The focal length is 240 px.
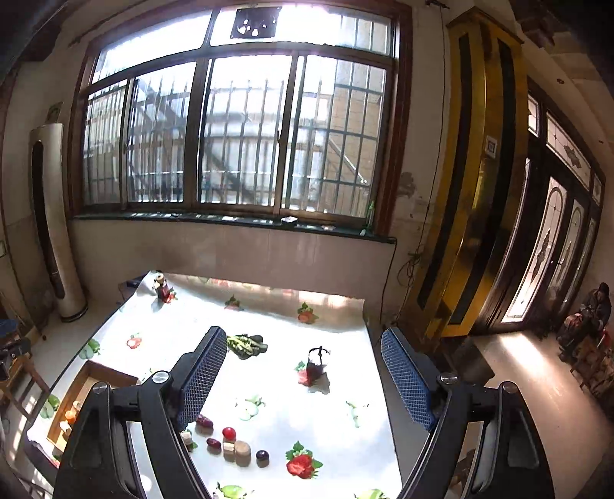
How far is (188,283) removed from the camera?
849 millimetres

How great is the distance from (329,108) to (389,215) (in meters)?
0.77

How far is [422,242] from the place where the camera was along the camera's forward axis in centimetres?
142.4

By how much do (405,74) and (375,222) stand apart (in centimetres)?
98.9

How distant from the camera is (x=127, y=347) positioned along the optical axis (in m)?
0.54

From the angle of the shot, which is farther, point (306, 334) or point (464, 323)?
point (464, 323)

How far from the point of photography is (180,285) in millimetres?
848

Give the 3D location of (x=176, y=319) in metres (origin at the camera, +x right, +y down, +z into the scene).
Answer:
(-0.430, 0.186, 0.704)

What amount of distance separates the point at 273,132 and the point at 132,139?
3.575 feet

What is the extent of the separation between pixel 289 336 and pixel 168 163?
4.697ft

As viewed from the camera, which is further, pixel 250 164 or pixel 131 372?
pixel 250 164

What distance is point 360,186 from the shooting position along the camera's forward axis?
56.99 inches

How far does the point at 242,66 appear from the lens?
1.07m

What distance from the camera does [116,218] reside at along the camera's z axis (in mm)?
1321

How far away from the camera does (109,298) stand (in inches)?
64.17

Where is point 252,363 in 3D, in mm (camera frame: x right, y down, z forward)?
(-139, 270, 598)

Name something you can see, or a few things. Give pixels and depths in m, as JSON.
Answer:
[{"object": "red round fruit", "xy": [229, 432], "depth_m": 0.383}, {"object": "dark plum-like fruit", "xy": [204, 422], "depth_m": 0.393}, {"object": "dark berry", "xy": [262, 455], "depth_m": 0.356}]

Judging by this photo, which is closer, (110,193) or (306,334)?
(306,334)
